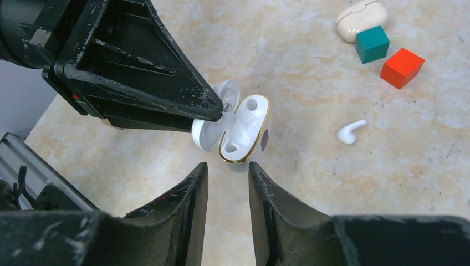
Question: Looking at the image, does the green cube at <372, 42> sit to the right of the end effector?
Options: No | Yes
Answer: Yes

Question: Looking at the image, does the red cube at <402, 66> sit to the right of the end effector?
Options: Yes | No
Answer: Yes

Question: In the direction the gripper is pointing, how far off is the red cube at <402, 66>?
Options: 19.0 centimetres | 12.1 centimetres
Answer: 12.1 centimetres

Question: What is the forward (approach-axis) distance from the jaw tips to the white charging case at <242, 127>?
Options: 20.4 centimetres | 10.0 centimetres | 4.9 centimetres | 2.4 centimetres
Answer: 2.4 centimetres

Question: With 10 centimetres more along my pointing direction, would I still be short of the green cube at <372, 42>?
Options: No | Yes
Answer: Yes

